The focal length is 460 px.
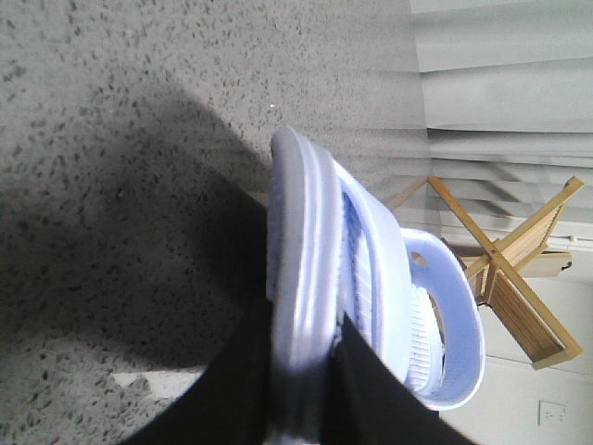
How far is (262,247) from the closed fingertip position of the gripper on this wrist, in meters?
0.126

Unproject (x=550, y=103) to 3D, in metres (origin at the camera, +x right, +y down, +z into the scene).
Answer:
(0.407, -0.161, 0.740)

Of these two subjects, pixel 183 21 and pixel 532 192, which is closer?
pixel 183 21

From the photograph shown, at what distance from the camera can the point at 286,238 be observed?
104 mm

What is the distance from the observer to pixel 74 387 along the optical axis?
0.435 feet

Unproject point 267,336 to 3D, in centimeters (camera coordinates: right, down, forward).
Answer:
(-0.6, 2.7, 9.3)

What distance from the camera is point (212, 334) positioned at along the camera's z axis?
0.201 metres

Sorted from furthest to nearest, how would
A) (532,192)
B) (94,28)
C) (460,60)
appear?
1. (532,192)
2. (460,60)
3. (94,28)

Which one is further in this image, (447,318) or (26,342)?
(447,318)

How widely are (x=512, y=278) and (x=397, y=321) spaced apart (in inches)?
32.12

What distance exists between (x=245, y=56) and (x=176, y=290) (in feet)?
0.349

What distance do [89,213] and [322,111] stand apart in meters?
0.204

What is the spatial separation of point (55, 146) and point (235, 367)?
0.256 feet

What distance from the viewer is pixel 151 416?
16.7cm

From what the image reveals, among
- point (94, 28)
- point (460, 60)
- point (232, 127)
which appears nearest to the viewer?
point (94, 28)

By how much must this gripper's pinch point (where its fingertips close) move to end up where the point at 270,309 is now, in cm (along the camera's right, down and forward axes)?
(-0.6, -0.9, -1.2)

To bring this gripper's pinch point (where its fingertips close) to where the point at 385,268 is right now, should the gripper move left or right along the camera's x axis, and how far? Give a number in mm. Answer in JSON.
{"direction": "right", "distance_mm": 28}

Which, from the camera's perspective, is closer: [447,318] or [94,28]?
[94,28]

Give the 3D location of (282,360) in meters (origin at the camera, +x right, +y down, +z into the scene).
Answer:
(-0.003, 0.031, 0.092)

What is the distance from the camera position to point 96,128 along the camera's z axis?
132 millimetres

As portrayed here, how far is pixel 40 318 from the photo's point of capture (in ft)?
0.394

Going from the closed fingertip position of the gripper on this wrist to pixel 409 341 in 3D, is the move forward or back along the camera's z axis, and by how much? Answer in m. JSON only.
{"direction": "forward", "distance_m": 0.027}

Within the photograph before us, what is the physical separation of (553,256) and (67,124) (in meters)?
1.606

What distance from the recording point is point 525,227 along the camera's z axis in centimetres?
87.0

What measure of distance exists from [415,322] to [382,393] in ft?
0.561

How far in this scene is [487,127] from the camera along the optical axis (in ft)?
2.802

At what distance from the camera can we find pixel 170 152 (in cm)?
16.3
